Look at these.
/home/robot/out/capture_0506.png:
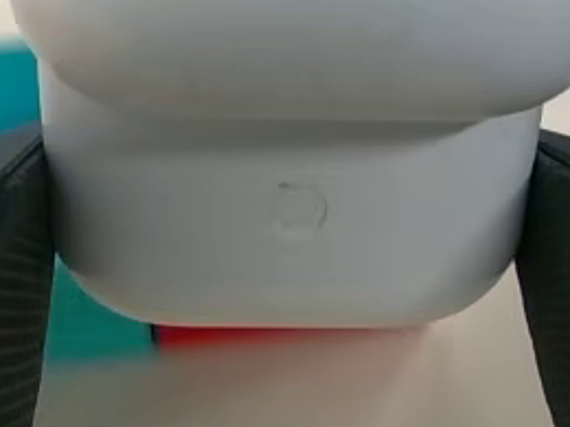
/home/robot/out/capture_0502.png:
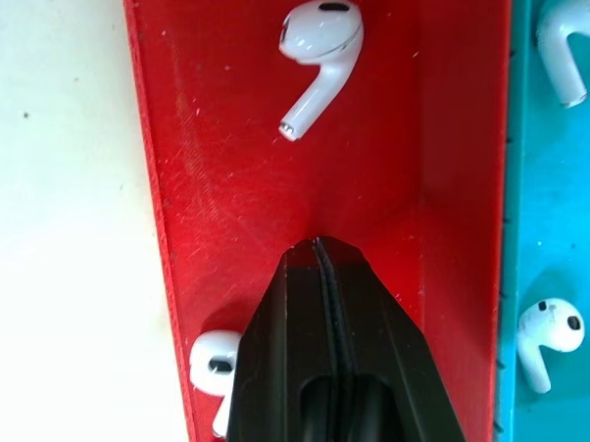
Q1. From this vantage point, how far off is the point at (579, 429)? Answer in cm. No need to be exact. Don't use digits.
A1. Twelve centimetres.

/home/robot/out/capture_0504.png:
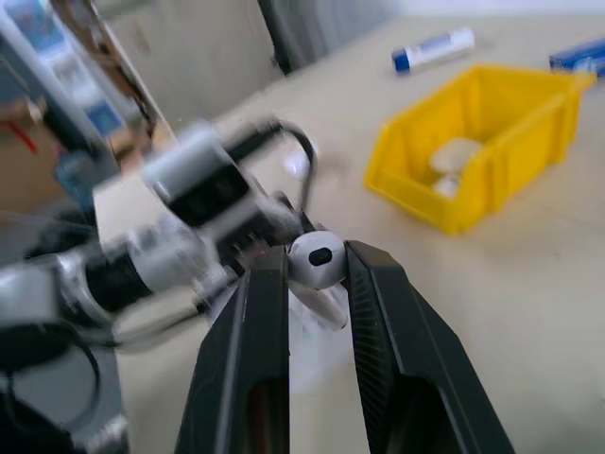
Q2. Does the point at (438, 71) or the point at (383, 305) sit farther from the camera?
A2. The point at (438, 71).

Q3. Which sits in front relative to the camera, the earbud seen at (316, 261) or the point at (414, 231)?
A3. The earbud seen at (316, 261).

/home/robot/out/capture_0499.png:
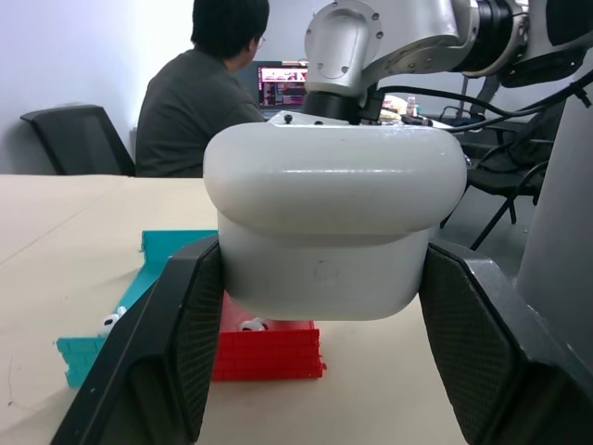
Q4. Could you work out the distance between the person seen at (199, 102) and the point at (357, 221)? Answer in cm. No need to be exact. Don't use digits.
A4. Ninety-one centimetres.

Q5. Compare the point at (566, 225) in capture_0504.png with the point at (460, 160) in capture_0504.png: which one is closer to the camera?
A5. The point at (566, 225) in capture_0504.png.

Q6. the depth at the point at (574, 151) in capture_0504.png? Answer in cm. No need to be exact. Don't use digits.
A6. Thirty-six centimetres.

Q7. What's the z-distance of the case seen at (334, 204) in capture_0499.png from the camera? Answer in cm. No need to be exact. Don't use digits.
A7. Seven centimetres.

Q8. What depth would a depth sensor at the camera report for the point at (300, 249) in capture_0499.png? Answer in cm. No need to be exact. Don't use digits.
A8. Eight centimetres.

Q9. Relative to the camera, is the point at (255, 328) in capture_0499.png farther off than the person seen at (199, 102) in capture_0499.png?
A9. No.

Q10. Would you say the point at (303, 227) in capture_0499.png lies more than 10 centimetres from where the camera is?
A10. No.

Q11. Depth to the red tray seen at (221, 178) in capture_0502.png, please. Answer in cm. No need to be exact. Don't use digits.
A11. Ten centimetres.

